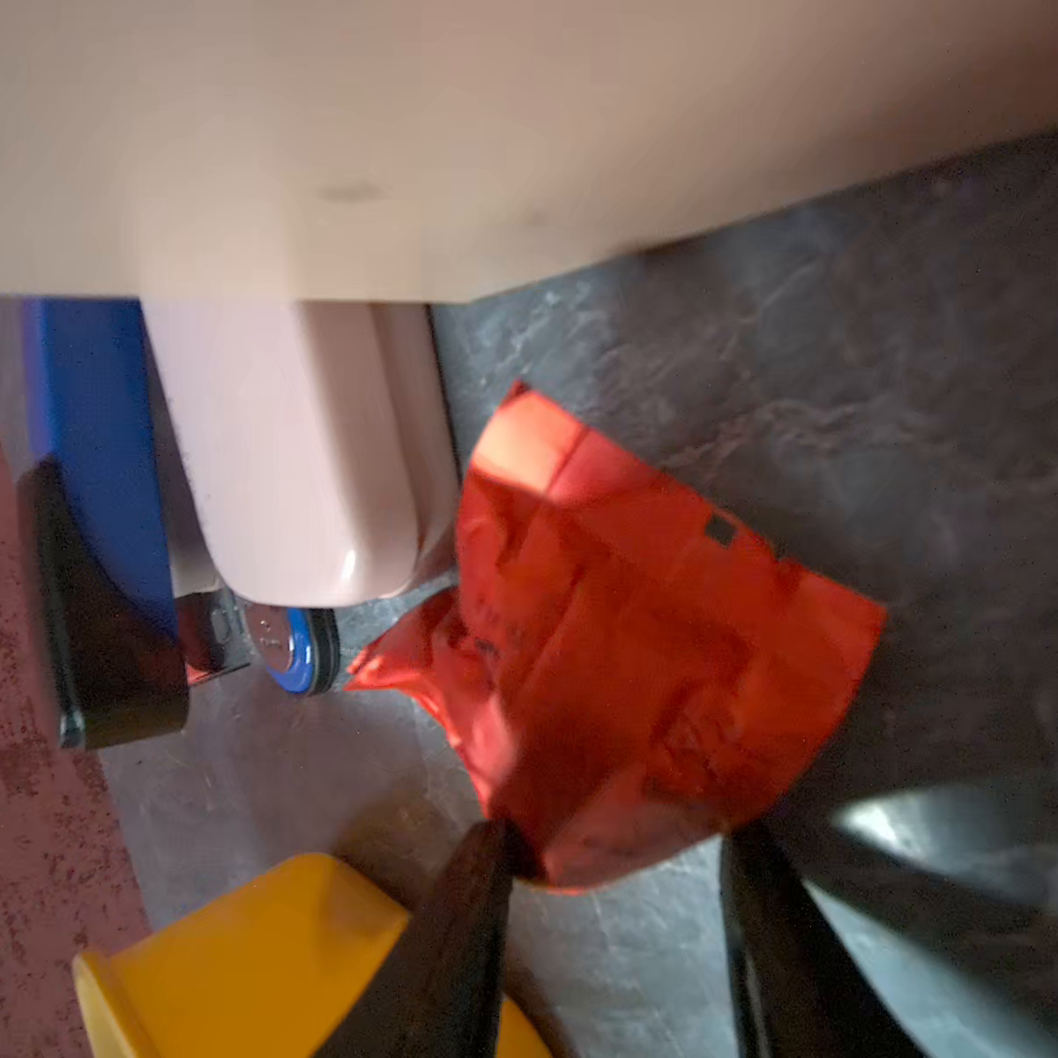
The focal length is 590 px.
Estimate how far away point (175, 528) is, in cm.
15.1
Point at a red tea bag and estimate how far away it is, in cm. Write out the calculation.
Position in the image: (622, 640)
Edges: (454, 587), (783, 793)
Size in pixels = sqrt((783 - 454)^2 + (793 - 587)^2) = 388 px
Actual size: about 5.4 cm
Depth = focal length * actual size / size in pixels = 590 * 5.4 / 388 = 8.2 cm
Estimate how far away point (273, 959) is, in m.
0.152
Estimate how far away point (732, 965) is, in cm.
7.0
